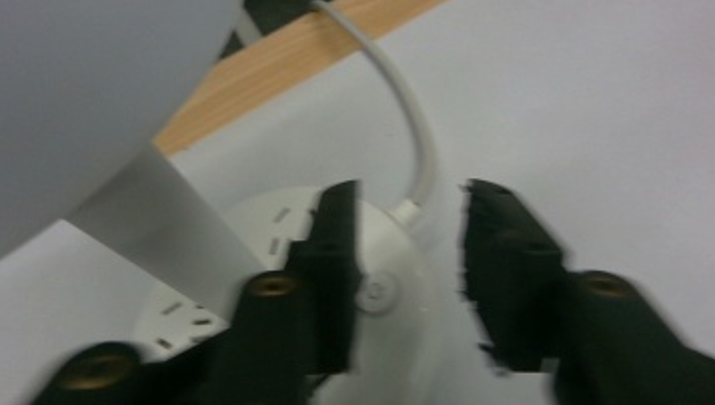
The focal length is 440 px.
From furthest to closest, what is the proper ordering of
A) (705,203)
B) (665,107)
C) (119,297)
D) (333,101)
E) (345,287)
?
(333,101), (119,297), (665,107), (705,203), (345,287)

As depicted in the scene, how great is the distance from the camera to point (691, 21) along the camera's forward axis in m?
0.23

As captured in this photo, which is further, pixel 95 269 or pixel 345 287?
pixel 95 269

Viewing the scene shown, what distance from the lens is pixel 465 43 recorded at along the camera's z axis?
26.1cm

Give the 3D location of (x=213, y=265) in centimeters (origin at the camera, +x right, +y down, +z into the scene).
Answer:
(-3.8, 1.7, 11.7)

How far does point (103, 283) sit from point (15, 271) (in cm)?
6.4

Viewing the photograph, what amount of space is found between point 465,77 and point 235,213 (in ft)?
0.48

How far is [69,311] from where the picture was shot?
22.7cm

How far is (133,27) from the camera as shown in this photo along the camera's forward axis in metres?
0.05

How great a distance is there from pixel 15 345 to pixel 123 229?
19.2cm

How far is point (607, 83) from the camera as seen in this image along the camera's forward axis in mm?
219

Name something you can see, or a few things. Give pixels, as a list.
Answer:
- white cord (411, 111)

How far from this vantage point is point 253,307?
0.219ft

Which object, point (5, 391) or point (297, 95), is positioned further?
point (297, 95)

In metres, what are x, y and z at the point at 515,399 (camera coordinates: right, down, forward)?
(0.057, 0.071, 0.154)

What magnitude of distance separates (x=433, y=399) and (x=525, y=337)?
94 millimetres

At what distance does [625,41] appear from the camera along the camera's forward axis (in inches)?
9.07

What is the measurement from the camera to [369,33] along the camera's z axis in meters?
0.30
